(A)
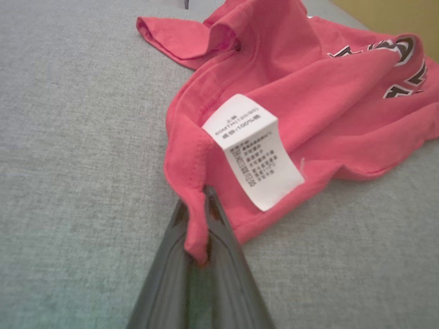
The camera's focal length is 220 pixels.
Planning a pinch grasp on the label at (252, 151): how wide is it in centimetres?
around 2.6 centimetres
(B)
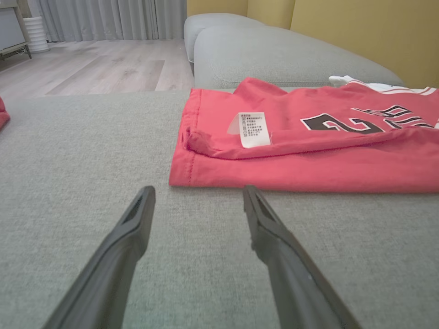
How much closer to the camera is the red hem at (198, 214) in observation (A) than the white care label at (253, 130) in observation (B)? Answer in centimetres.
12.2 centimetres
